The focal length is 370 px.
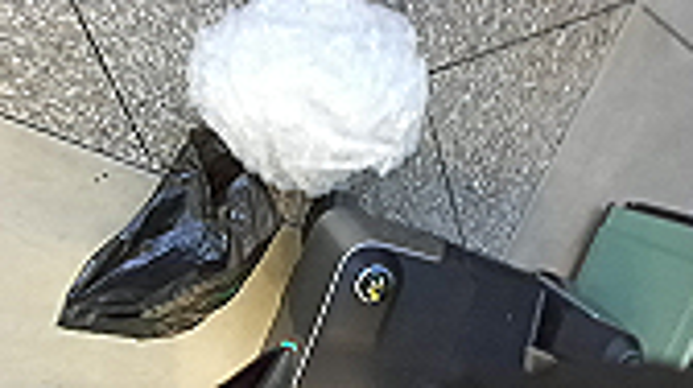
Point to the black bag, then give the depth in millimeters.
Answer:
(167, 257), 500 millimeters

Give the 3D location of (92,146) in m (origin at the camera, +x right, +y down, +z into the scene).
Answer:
(-0.434, -0.081, 0.638)

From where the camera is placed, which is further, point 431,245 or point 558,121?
point 558,121

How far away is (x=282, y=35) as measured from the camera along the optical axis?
1.549 feet

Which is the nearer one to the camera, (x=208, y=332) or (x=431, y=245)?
(x=431, y=245)

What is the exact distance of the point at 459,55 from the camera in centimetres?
80.9

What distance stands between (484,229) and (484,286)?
0.308 m

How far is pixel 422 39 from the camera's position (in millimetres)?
775

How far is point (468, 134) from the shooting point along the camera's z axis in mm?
846

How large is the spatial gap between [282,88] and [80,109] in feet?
1.239

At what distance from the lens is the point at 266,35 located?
0.473 metres

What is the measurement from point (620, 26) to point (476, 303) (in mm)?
820

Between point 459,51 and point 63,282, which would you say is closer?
point 63,282

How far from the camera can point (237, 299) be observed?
0.777 metres

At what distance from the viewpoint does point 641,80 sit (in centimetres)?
97.3

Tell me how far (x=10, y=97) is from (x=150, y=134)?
0.199 m

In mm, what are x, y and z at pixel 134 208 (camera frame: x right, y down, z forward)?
(-394, 28, 693)

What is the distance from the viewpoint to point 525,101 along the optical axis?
0.880 meters
